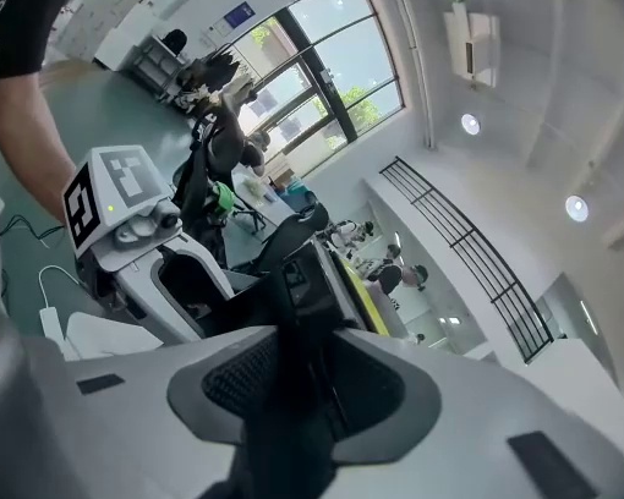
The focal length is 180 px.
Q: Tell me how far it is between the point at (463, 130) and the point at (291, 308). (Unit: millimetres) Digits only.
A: 6507
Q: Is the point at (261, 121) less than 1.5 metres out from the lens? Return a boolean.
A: false
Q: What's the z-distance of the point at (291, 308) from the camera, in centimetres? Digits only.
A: 11.3
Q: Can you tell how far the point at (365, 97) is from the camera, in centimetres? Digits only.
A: 358.6
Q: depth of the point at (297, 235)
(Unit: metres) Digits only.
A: 1.142
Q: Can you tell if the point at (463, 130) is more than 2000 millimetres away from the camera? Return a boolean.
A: true
